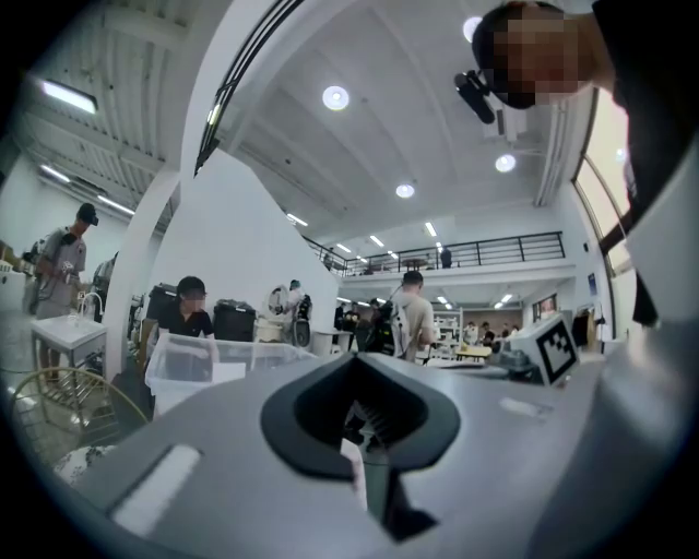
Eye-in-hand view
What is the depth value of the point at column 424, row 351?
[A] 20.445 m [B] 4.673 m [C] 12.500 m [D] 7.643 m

[B] 4.673 m

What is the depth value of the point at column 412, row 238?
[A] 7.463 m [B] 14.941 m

[A] 7.463 m

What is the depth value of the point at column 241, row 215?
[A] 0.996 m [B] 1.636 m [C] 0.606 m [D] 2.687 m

[D] 2.687 m

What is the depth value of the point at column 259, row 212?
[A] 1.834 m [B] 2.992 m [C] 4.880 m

[B] 2.992 m

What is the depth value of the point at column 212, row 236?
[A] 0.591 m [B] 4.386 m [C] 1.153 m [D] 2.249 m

[D] 2.249 m

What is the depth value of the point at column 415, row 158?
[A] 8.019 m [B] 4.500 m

[B] 4.500 m

